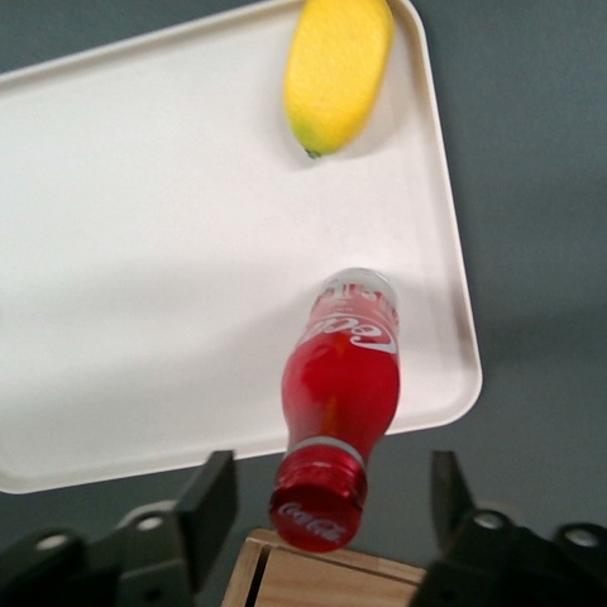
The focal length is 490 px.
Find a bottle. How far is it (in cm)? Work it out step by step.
Pixel: (342, 369)
Edge pixels: (283, 404), (394, 415)
Size in pixels = sqrt((394 - 283)**2 + (415 - 404)**2) = 112 px
Physical size ~ 4.3 cm
Depth = focal length * physical size / size in pixels = 490 * 4.3 / 112 = 18.8 cm
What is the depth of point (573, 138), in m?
0.272
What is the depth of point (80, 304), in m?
0.314
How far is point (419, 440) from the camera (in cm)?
33.6
